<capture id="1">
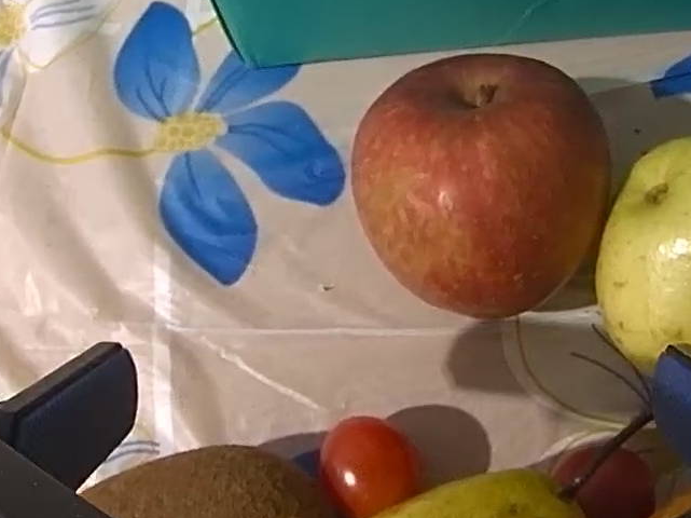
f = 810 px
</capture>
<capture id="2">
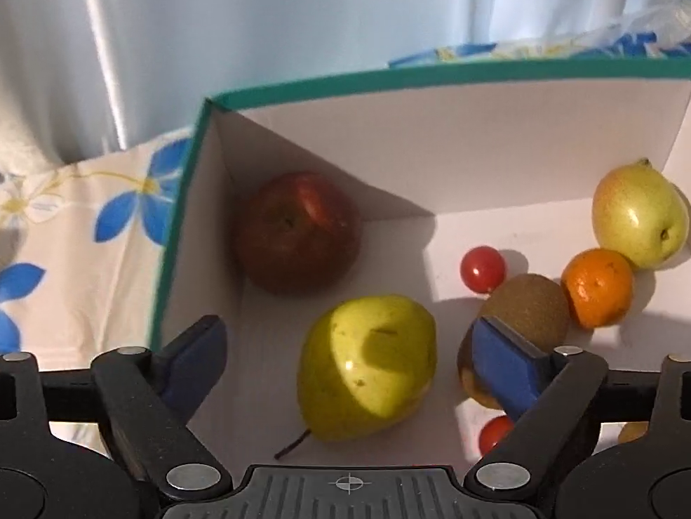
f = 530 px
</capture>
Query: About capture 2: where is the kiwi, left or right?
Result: right
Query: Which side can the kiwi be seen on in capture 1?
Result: left
